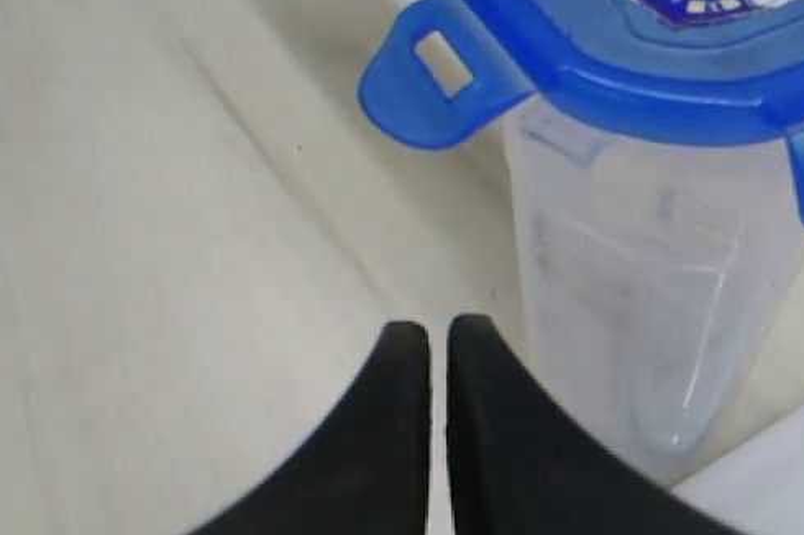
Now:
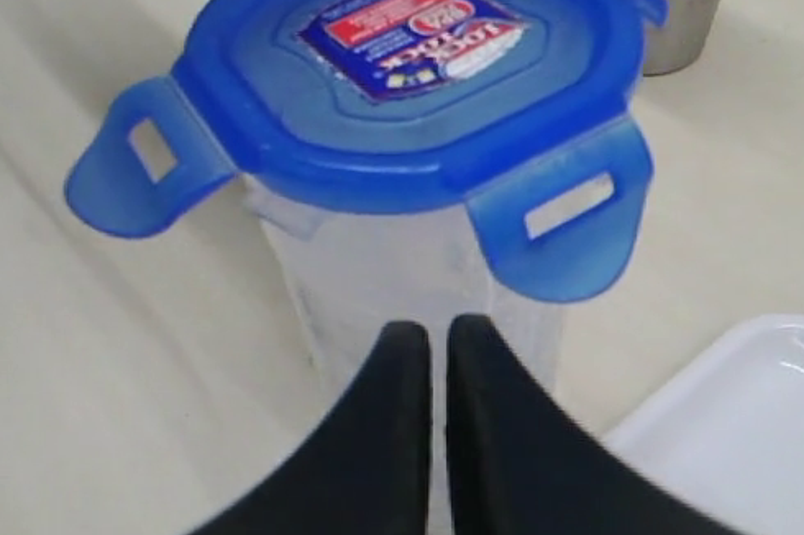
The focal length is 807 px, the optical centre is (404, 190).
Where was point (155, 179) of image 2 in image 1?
[448, 93]
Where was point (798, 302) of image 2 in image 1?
out of view
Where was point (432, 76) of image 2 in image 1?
[737, 3]
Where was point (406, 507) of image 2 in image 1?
on the gripper
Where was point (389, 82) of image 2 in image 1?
[689, 7]
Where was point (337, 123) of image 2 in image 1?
[635, 47]
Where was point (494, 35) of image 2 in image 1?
out of view
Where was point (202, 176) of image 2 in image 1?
[499, 93]
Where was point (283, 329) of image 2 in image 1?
[465, 260]
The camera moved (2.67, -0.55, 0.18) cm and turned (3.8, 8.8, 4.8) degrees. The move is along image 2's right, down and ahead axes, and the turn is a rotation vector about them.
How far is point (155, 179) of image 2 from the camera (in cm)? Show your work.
Match in image 1: (448, 93)
Lens distortion: small
Without the rotation = (448, 93) rotated by (-3.8, -8.8, -4.8) degrees = (318, 149)
Disparity in x = 318 − 155 = 163 px
Pixels from centre = 318 − 404 = -86 px
Depth = (focal length × move right − pixels from centre × move ahead) ÷ disparity = (807 × 2.67 − (-86) × 0.18) ÷ 163 = (2154.69 − (-15.48)) ÷ 163 = 2170.17 ÷ 163 = 13.3 cm
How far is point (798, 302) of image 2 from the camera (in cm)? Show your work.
Match in image 1: out of view, so can't triangulate
Depth ≈ 32.0 cm
